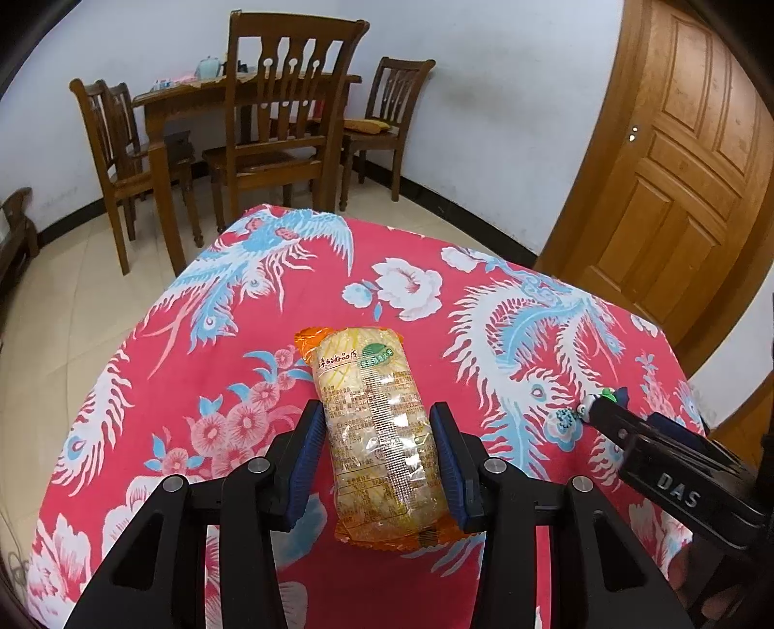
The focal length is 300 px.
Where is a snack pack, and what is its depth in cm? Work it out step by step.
Position in the image: (375, 426)
Opposite edges: (330, 448), (429, 421)
Size in the image = √((429 − 330)² + (448 − 421)²) = 103 px
Real size ≈ 3.9 cm
Depth = focal length × real size ÷ size in the image = 300 × 3.9 ÷ 103 = 11.4 cm
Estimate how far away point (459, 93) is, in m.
1.162
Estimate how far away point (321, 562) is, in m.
0.099
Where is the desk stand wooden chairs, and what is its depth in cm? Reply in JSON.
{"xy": [286, 121], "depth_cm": 71.3}
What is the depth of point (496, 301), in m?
0.244
